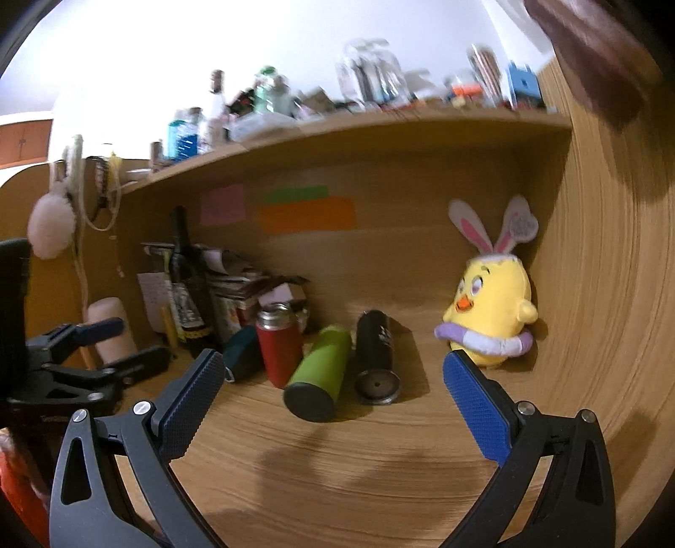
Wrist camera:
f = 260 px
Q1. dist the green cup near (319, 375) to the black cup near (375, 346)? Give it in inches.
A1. Around 3.8 inches.

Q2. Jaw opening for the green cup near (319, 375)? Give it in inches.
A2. Best guess: 2.5 inches.

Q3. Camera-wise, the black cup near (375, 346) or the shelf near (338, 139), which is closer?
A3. The nearer one is the shelf.

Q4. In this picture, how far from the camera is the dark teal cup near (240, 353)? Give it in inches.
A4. The depth is 15.2 inches.

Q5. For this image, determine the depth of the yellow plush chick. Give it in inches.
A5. Roughly 12.3 inches.

